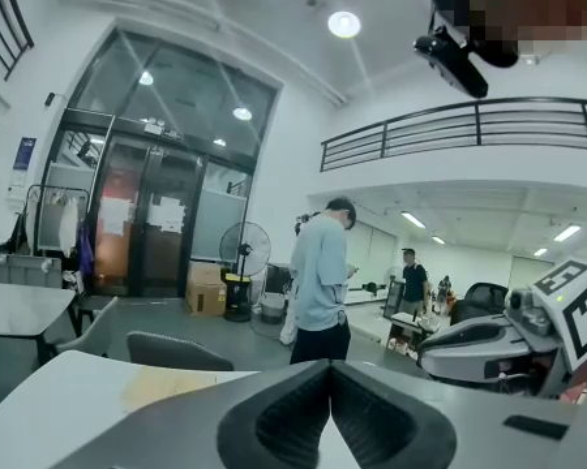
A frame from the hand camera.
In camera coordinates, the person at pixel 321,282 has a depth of 0.97 m.
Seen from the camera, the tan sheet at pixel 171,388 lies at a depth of 0.37 m.
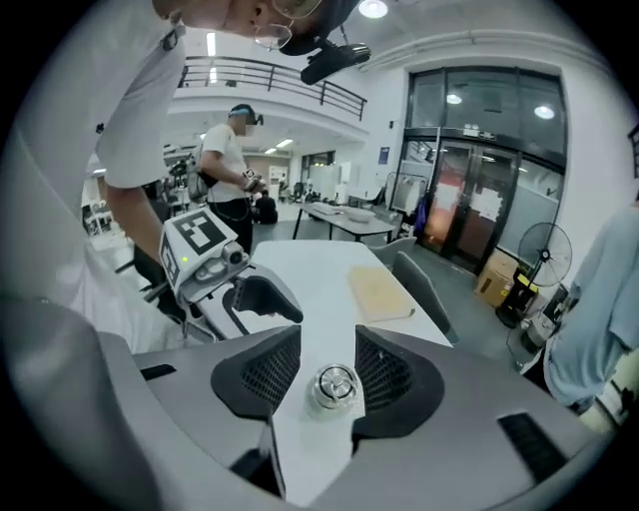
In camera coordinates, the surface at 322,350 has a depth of 0.31 m.
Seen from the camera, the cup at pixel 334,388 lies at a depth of 0.15 m.
